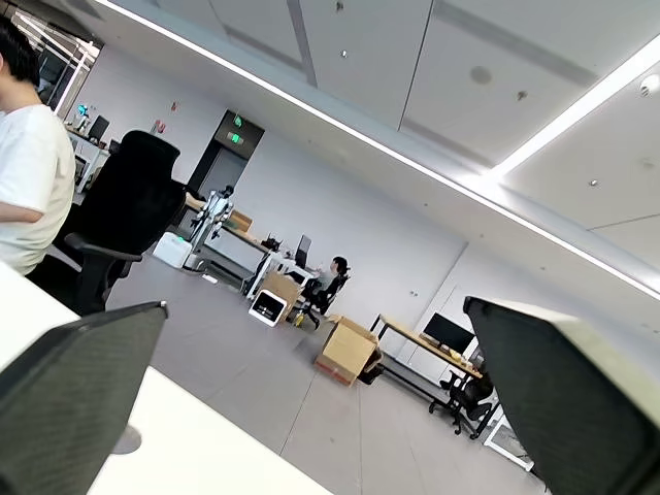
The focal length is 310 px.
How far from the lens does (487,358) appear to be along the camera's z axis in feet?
0.28

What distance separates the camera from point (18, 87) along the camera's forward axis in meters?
0.93

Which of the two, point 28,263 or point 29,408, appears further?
point 28,263

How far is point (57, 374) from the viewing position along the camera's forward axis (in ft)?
0.17

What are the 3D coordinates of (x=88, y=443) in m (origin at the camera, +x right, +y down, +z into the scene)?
(-0.047, 0.034, 0.062)

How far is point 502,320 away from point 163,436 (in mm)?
404

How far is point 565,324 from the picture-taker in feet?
0.21

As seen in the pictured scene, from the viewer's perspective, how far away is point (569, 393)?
58 millimetres

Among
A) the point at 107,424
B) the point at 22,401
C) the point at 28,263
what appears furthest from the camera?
the point at 28,263

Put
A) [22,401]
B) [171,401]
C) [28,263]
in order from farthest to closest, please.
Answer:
[28,263] > [171,401] > [22,401]

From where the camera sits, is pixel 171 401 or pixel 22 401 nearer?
pixel 22 401

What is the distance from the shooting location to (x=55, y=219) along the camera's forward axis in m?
0.97

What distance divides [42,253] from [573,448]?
1.32 meters

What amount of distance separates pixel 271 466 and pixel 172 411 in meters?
0.15

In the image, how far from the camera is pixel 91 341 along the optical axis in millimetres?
61

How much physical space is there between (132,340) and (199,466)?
0.35m

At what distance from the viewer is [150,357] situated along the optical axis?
87 mm

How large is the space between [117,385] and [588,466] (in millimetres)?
95

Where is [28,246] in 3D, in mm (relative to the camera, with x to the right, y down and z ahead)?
(-891, -72, 927)

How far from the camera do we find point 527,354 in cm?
6.9

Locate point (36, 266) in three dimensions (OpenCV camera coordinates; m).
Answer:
(-0.989, -0.015, 1.060)

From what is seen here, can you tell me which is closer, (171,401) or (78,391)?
(78,391)
